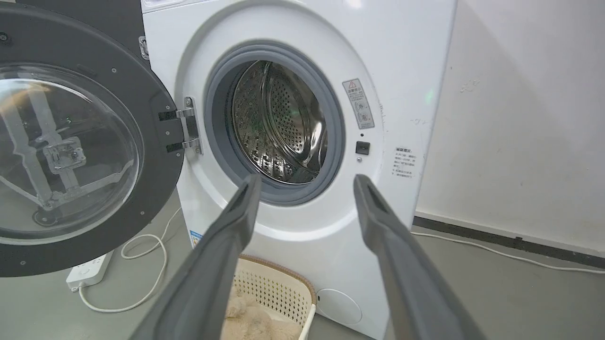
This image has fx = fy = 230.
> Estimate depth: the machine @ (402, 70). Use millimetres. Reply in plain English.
I'd say 315 millimeters.
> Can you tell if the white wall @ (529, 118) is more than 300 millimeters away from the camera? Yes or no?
yes
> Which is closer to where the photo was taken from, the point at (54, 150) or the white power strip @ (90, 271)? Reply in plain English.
The closer one is the point at (54, 150).
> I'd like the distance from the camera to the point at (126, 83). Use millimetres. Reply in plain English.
Somewhere near 439 millimeters.
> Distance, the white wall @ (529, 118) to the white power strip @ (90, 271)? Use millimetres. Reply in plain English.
Roughly 1454 millimeters in a straight line.
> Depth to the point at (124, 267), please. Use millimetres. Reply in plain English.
Close to 775 millimeters.
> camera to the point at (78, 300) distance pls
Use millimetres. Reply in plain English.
Approximately 655 millimeters.
